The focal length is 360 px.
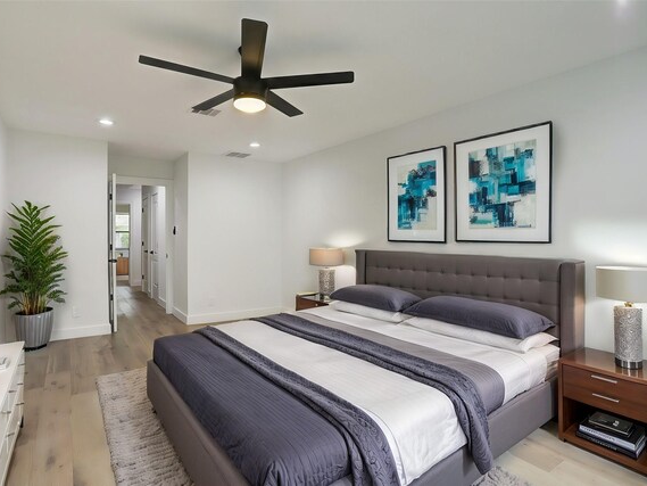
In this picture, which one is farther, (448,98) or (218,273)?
(218,273)

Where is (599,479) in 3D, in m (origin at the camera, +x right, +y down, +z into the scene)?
(1.57, 1.35, 2.12)

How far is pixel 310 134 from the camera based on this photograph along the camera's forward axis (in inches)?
176

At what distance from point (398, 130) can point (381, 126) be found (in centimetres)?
20

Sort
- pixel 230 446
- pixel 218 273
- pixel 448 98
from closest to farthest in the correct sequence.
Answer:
pixel 230 446 → pixel 448 98 → pixel 218 273

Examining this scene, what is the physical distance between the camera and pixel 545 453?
2344mm

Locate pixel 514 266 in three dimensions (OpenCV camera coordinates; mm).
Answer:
(1577, 197, 3042)

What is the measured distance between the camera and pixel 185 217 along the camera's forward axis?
5.40 meters

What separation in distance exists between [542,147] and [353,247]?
2424 millimetres

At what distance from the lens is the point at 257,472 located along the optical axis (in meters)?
1.33

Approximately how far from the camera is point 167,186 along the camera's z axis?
600cm

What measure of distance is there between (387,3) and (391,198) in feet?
7.80

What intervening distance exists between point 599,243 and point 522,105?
126 centimetres

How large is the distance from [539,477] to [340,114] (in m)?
3.30

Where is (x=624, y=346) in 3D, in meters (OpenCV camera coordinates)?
(1.89, 0.65, 2.34)

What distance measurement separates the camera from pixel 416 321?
3.19 meters

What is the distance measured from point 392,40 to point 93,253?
4506 millimetres

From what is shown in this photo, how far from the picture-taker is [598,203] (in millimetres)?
2702

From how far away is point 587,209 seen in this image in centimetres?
276

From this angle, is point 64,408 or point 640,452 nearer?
point 640,452

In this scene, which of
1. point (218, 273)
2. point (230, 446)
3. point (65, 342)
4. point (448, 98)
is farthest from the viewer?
point (218, 273)

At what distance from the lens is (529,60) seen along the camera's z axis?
8.72 ft

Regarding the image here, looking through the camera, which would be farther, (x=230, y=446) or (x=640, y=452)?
(x=640, y=452)
